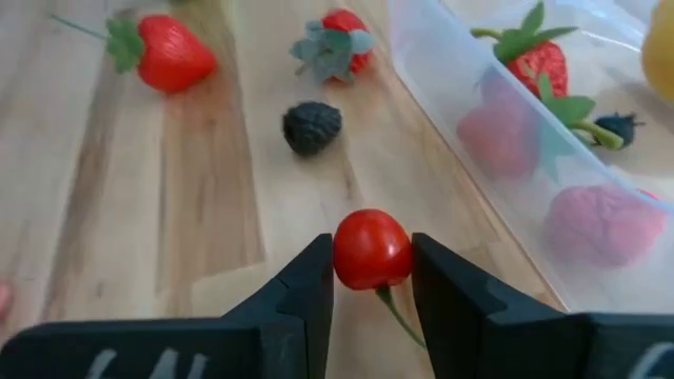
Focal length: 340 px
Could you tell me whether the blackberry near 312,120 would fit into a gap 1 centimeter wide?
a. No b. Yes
a. No

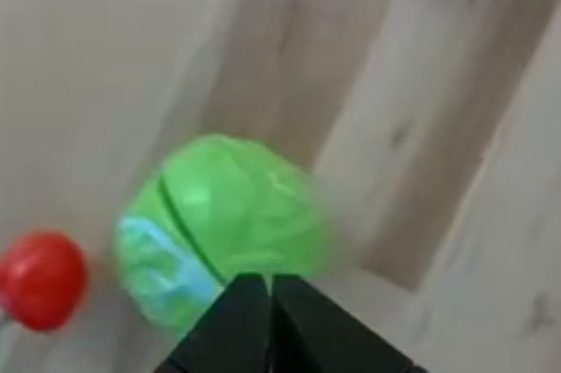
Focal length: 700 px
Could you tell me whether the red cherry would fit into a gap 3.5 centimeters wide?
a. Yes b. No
a. Yes

